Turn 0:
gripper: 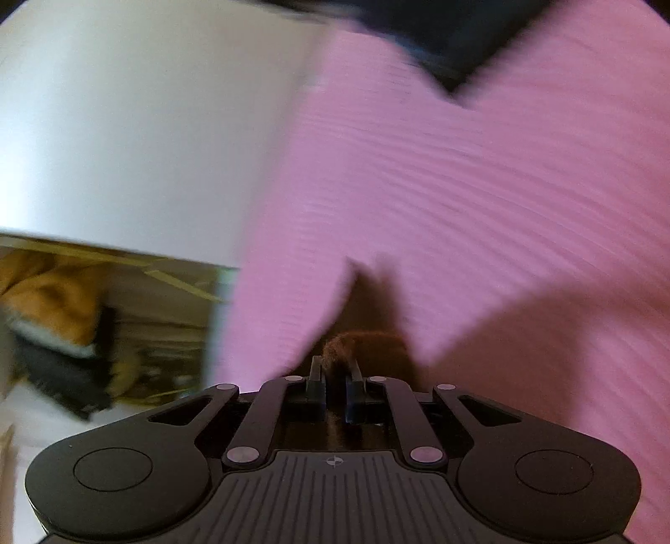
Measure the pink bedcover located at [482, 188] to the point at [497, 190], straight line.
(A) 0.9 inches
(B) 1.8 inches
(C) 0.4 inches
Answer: (A) 0.9 inches
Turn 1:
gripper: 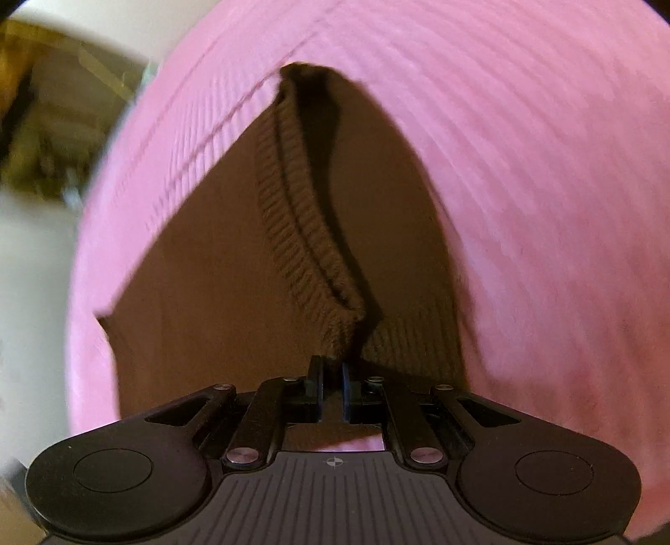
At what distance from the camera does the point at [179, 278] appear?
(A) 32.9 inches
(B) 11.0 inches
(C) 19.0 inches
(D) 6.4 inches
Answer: (B) 11.0 inches
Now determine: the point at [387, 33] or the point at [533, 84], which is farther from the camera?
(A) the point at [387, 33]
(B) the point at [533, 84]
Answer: (A) the point at [387, 33]
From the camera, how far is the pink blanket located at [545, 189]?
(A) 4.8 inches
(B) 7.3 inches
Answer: (A) 4.8 inches
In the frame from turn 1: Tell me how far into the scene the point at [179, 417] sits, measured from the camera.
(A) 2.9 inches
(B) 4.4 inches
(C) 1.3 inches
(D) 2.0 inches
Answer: (A) 2.9 inches
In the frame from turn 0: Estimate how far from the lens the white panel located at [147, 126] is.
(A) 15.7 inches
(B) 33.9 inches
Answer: (B) 33.9 inches
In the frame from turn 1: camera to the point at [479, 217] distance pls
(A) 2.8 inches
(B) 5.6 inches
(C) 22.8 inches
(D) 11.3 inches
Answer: (B) 5.6 inches
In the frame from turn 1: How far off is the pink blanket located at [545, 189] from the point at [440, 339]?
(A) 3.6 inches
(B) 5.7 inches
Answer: (A) 3.6 inches
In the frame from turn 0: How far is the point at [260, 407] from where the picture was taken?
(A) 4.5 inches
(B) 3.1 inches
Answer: (B) 3.1 inches
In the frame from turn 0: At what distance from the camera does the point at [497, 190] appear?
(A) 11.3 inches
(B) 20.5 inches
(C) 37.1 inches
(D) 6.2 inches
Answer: (A) 11.3 inches
